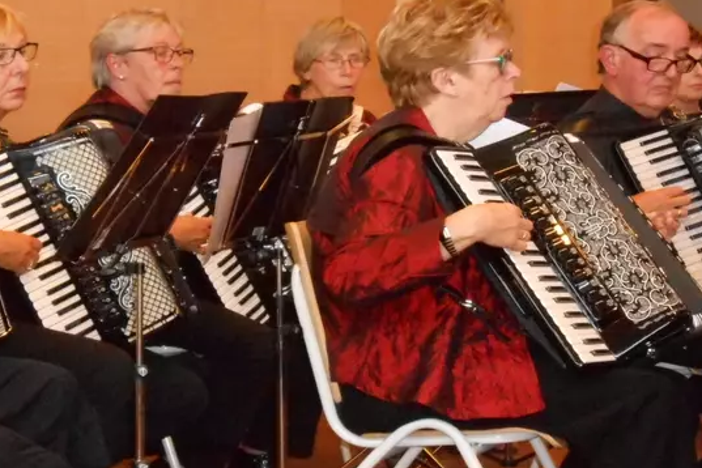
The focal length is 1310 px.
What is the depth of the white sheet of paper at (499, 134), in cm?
278.1
